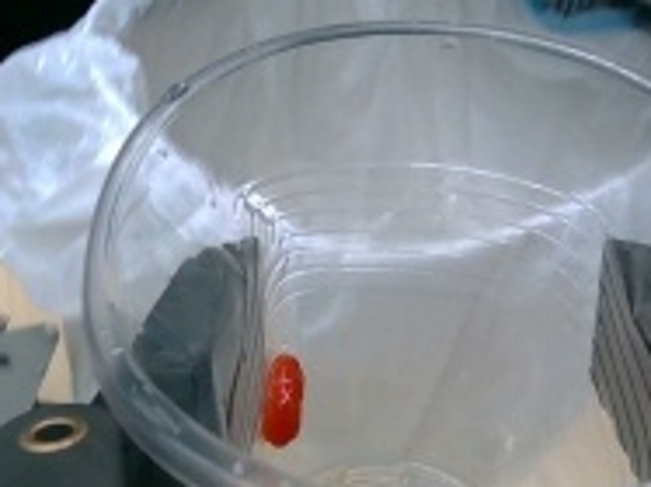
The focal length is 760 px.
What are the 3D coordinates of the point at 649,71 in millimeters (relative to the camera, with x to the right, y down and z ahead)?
(122, -65, 278)

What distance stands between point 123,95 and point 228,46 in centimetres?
10.6

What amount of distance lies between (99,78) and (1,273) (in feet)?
0.974

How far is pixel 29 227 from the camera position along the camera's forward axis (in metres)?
0.242

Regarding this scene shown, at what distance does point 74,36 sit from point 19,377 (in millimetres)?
124

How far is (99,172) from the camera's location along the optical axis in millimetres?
229

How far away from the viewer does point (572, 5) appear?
0.309 m

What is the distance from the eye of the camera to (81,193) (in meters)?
0.230

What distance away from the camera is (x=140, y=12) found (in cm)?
28.2

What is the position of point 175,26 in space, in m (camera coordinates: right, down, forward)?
(-0.059, -0.086, 0.304)

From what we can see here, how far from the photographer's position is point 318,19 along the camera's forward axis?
1.147 ft

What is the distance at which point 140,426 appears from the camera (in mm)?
75

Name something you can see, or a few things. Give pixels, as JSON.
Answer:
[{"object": "cup", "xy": [447, 353]}]

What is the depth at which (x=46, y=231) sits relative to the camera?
0.777 feet
